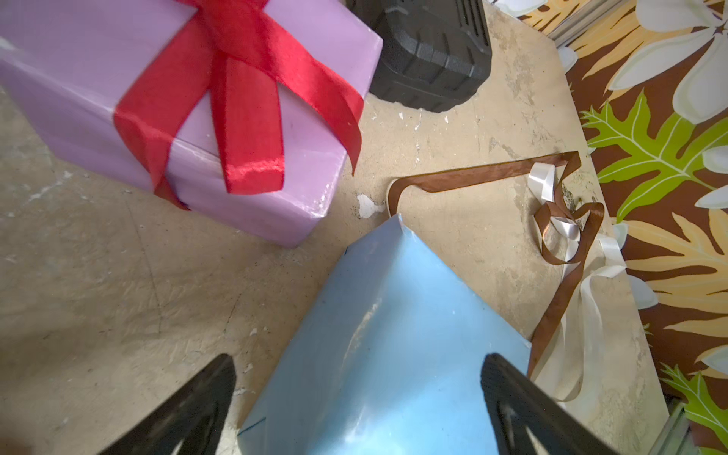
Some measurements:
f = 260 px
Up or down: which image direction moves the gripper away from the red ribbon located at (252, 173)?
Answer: down
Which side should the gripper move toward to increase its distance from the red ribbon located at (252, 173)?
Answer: right
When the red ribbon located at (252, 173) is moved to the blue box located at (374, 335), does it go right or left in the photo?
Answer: right
